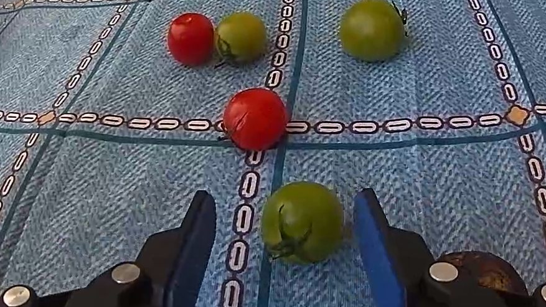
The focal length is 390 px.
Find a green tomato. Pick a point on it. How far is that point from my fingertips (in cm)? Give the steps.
Where the fingertips would meet: pixel (287, 208), depth ≈ 12.9 cm
Green tomato: pixel (304, 214), depth ≈ 12.0 cm
Ahead = object depth - fingertip depth = 12.0 - 12.9 = -0.9 cm
Right of the fingertips ≈ 0.5 cm
Down from the fingertips ≈ -0.1 cm
Distance = sqrt(ahead^2 + right^2 + down^2) = sqrt((-0.9)^2 + 0.5^2 + (-0.1)^2) = 1.0 cm
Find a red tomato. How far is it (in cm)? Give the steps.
Location: (189, 34)
Opposite edges: (190, 13), (190, 65)
Span in pixels = 65 - 13 = 52 px
True span ≈ 2.9 cm
Distance = focal length * true span / span in pixels = 390 * 2.9 / 52 = 21.8 cm
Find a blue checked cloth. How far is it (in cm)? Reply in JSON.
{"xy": [535, 127], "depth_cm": 15.7}
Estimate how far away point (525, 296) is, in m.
0.065
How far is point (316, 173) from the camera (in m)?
0.160
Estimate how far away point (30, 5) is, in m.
0.284
